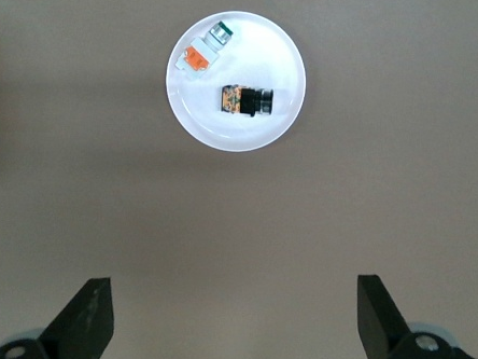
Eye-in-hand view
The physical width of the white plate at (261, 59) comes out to 18.5 centimetres.
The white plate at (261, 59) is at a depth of 55.7 centimetres.
